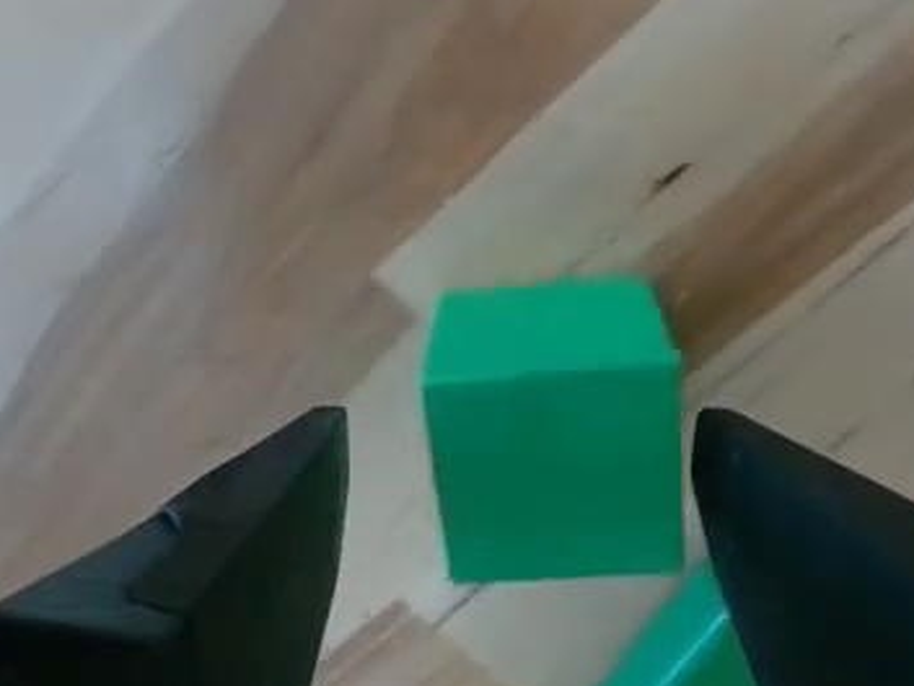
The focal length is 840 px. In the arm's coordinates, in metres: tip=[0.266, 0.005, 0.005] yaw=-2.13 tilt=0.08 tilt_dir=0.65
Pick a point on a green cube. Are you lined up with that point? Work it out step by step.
Green cube: at (550, 433)
Where the gripper would land: (536, 451)
Error right in the picture ≈ 0.001 m
Error up in the picture ≈ 0.006 m
Picture right, in the arm's axes = (cos(yaw), sin(yaw)) = (cos(-2.13), sin(-2.13)) = (-0.531, -0.848)
Picture up, in the arm's axes = (-sin(yaw), cos(yaw)) = (0.848, -0.531)
Move = error right × picture right + error up × picture up = 0.001 × (-0.531, -0.848) + 0.006 × (0.848, -0.531) = (0.005, -0.004) m
Goal = tip + move = (0.266, 0.005) + (0.005, -0.004) = (0.271, 0.001) m
Length of the move = √(0.005² + (-0.004)²) = 0.006 m
Lined up (within 0.02 m)? 0.006 < 0.02, so yes
